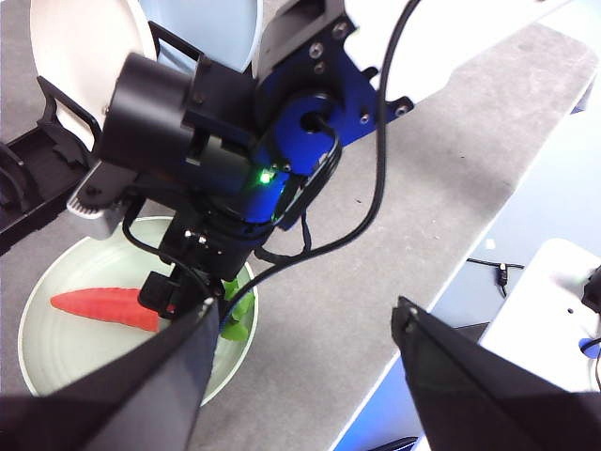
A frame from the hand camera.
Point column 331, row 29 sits 18cm from the camera.
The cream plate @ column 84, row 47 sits 46cm from the camera.
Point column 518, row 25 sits 19cm from the camera.
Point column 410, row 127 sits 55cm from the camera.
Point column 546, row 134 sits 56cm from the camera.
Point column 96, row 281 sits 41cm from the camera.
